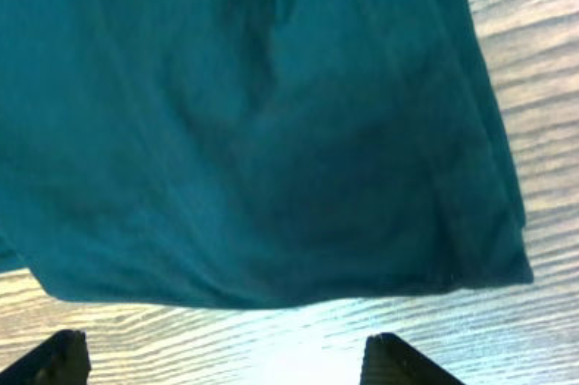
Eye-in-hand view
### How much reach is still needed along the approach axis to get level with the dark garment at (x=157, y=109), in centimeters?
Approximately 12.1 cm.

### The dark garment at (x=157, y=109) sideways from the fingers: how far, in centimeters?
It's 2.8 cm to the left.

